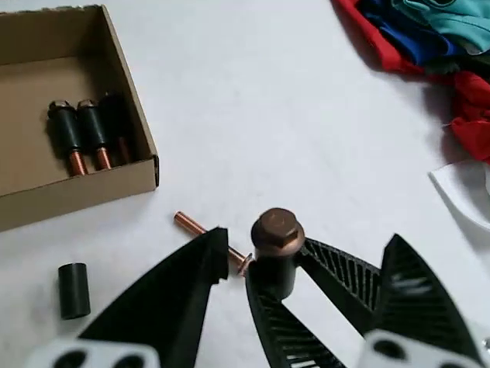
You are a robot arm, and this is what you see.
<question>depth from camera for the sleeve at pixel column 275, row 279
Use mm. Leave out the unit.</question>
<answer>143</answer>
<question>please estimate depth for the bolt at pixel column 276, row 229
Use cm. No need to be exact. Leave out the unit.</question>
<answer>13</answer>
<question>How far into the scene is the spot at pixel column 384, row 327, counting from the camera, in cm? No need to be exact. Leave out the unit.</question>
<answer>8</answer>
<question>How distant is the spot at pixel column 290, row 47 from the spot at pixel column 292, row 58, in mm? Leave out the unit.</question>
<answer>16</answer>
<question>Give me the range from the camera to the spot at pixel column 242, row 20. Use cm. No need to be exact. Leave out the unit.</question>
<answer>40</answer>
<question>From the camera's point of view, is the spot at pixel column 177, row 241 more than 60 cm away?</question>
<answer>No</answer>
